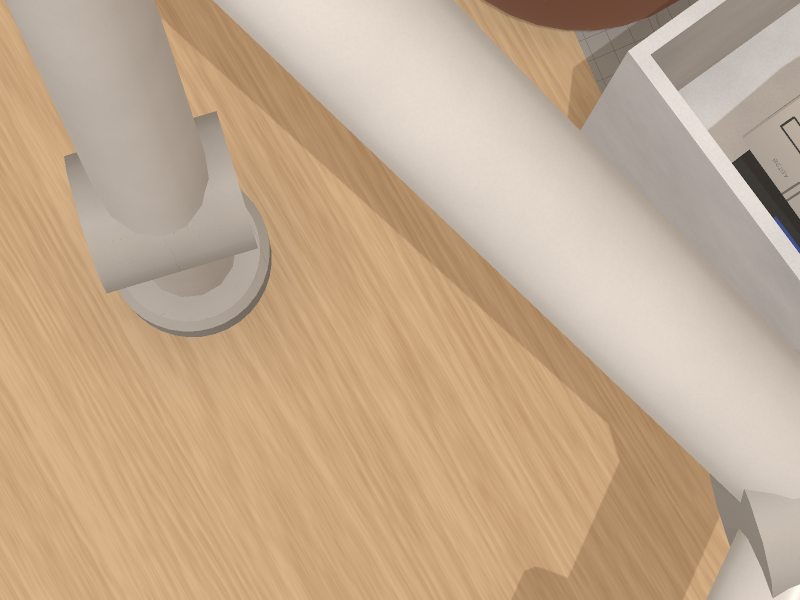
<question>Is the spot at pixel (238, 387) more than 70 in from where the picture was taken?
[A] No [B] Yes</question>
<answer>A</answer>
<question>What depth does the camera see the spot at pixel (565, 187) at?
[A] 20.8 in [B] 10.4 in [C] 41.8 in [D] 83.8 in</question>
<answer>A</answer>
<question>Between the spot at pixel (565, 187) and the spot at pixel (621, 152), how far is it?
[A] 7.0 in [B] 24.6 in [C] 13.1 in [D] 46.1 in</question>
<answer>C</answer>
<question>In terms of distance to the camera, which is greater: the spot at pixel (159, 311) or the spot at pixel (756, 398)?
[A] the spot at pixel (756, 398) [B] the spot at pixel (159, 311)</question>
<answer>B</answer>
<question>Tell me which of the spot at pixel (664, 197) and the spot at pixel (397, 146) is more distant from the lens.
[A] the spot at pixel (397, 146) [B] the spot at pixel (664, 197)</question>
<answer>B</answer>
<question>I need to know: is the spot at pixel (621, 152) over 14 in from the camera?
[A] No [B] Yes</question>
<answer>B</answer>
